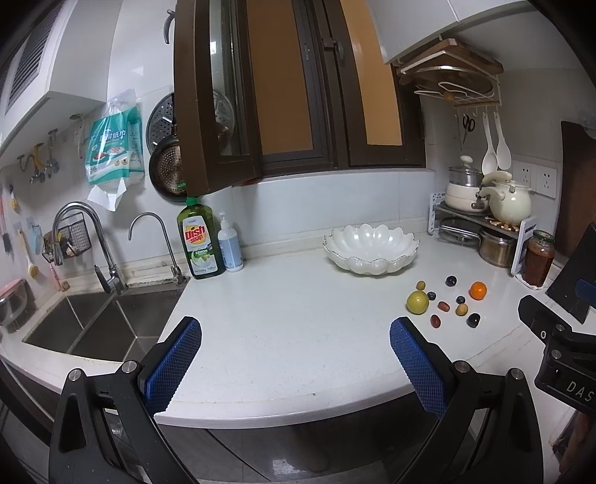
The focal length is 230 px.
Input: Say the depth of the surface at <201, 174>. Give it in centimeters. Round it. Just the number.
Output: 41
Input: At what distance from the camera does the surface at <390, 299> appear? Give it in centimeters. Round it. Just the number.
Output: 48
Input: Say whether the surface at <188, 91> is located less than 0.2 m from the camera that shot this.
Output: No
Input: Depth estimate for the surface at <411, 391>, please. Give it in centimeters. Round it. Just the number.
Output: 28
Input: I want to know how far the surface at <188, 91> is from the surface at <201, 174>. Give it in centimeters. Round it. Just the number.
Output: 19
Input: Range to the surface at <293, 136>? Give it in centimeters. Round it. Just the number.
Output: 80
